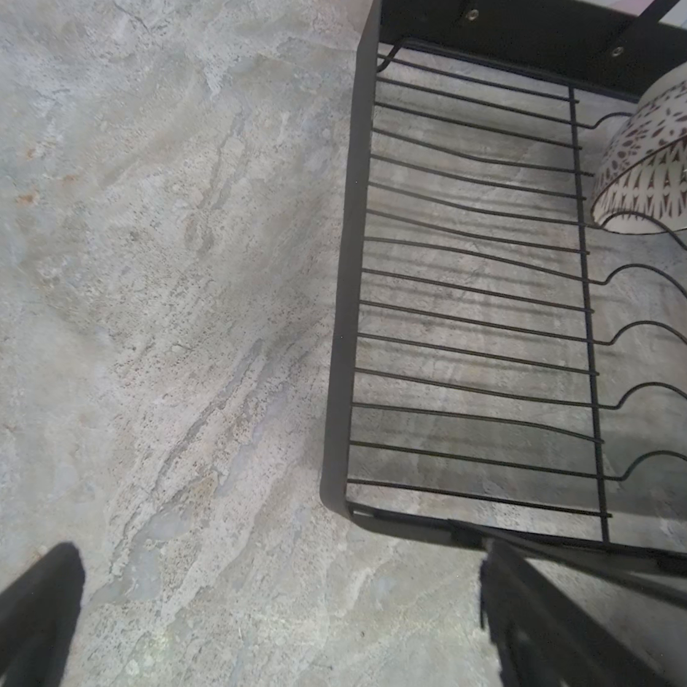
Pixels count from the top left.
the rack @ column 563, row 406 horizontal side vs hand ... right
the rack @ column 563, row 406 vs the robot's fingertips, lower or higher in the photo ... higher
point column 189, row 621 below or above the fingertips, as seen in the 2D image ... below
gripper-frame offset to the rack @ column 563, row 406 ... right: 17.0 cm, then down: 6.6 cm, then forward: 13.9 cm
